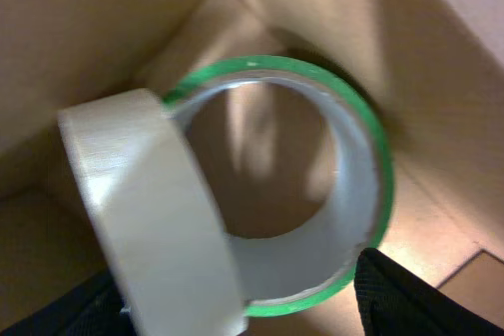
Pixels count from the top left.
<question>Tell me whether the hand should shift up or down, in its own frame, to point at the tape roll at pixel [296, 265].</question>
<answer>Down.</answer>
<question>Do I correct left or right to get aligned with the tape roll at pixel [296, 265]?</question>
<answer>right</answer>
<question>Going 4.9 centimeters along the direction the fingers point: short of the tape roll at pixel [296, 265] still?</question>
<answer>No.</answer>
